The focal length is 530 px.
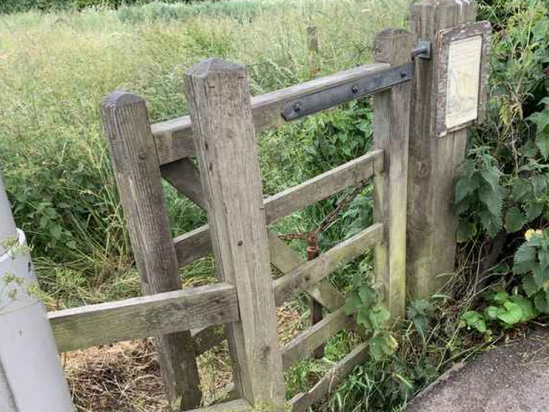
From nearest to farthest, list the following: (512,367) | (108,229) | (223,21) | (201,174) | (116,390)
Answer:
1. (201,174)
2. (512,367)
3. (116,390)
4. (108,229)
5. (223,21)

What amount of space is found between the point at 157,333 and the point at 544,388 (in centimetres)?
189

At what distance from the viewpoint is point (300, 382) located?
9.68 feet

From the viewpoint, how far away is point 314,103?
2.08 meters

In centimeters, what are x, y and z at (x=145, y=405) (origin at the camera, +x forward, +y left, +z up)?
(318, 77, -119)

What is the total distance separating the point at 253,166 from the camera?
5.95 feet

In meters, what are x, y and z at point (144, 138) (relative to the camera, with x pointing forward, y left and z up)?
(1.70, 0.41, 0.21)

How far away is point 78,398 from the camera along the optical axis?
322 cm

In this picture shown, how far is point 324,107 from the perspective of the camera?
2.12 m

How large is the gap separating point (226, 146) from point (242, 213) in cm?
24

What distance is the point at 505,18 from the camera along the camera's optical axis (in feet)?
11.8

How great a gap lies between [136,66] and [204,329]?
14.9 ft

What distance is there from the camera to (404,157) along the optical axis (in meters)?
2.55

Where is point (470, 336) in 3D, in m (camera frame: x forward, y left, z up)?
(2.88, -1.08, -0.72)

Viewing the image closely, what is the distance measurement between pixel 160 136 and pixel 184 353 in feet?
2.79

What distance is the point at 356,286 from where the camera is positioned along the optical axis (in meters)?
2.54

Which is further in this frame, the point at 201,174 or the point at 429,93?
the point at 429,93

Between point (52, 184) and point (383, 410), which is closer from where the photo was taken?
point (383, 410)

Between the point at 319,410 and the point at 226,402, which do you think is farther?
the point at 319,410

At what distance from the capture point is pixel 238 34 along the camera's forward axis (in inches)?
286

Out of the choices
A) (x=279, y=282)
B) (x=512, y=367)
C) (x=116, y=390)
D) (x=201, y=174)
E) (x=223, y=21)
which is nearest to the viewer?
(x=201, y=174)

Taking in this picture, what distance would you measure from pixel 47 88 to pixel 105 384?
3.26 m

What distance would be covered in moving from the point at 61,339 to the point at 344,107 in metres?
2.93
